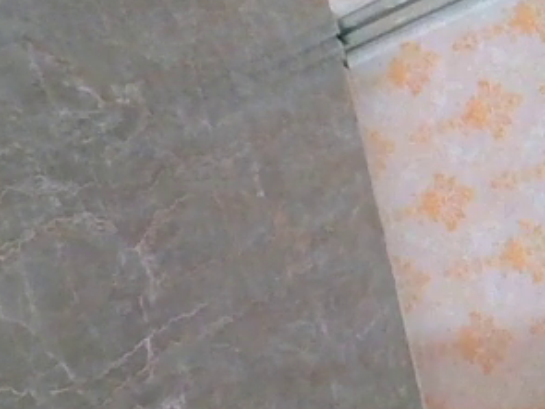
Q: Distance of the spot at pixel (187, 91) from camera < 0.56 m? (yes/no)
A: yes
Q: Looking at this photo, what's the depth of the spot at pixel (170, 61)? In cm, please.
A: 41.6 cm
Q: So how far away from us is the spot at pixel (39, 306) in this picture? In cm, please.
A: 26.6 cm
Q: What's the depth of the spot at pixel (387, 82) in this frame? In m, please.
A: 0.789 m
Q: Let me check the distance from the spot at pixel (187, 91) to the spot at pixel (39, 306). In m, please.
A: 0.189 m
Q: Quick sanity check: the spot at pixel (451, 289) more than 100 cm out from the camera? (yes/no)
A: no
